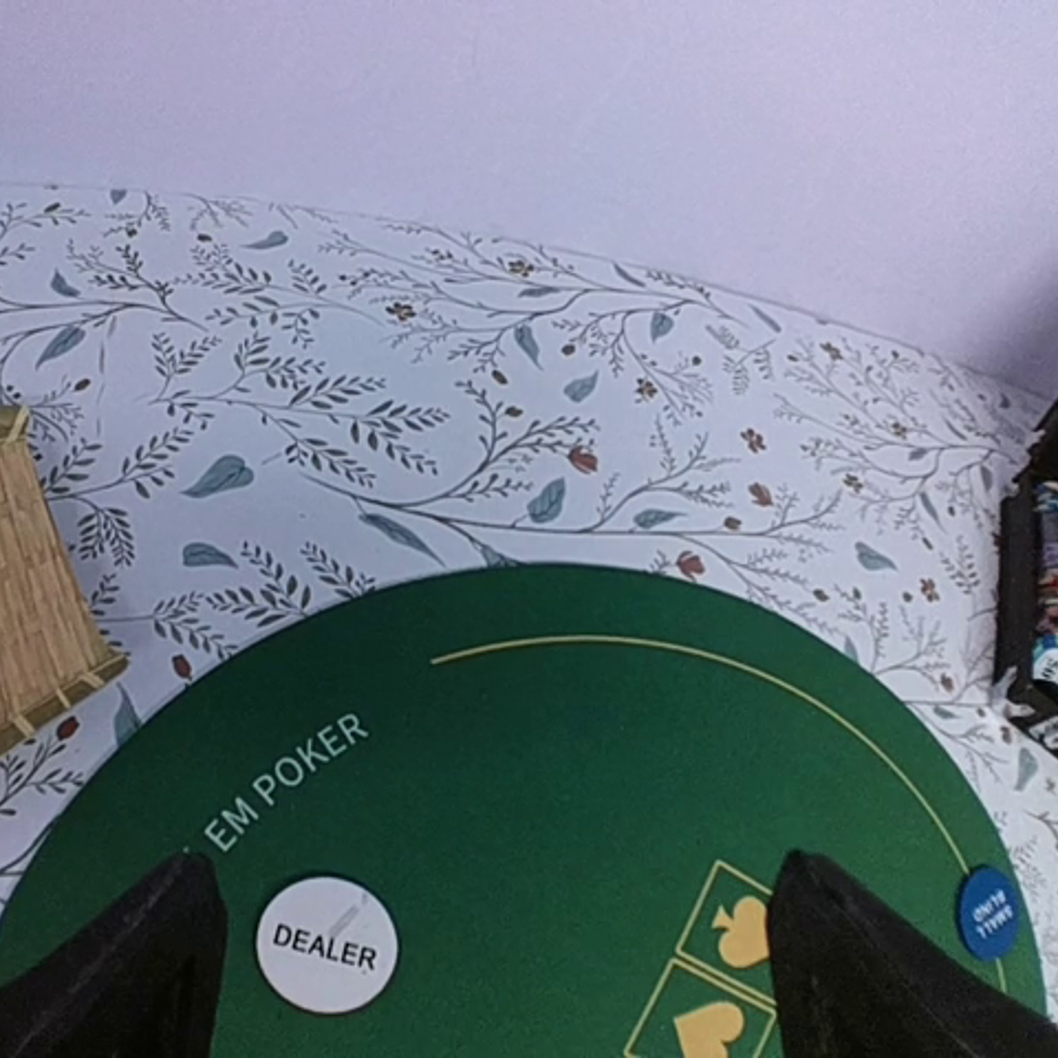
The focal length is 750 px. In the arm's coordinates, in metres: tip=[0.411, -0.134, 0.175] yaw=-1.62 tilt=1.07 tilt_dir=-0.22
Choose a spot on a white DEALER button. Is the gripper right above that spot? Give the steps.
White DEALER button: pixel (327, 946)
Spot straight below the gripper: (360, 937)
Offset right in the image ≈ -0.011 m
Offset up in the image ≈ -0.005 m
Image right, in the arm's axes = (cos(yaw), sin(yaw)) = (cos(-1.62), sin(-1.62)) = (-0.049, -0.999)
Image up, in the arm's axes = (-sin(yaw), cos(yaw)) = (0.999, -0.049)
Move = offset right × image right + offset up × image up = -0.011 × (-0.049, -0.999) + (-0.005) × (0.999, -0.049) = (-0.004, 0.011) m
Target = tip + move = (0.411, -0.134) + (-0.004, 0.011) = (0.407, -0.123) m
Distance to move = √((-0.004)² + 0.011²) = 0.012 m
Lined up (within 0.02 m)? 0.012 < 0.02, so yes
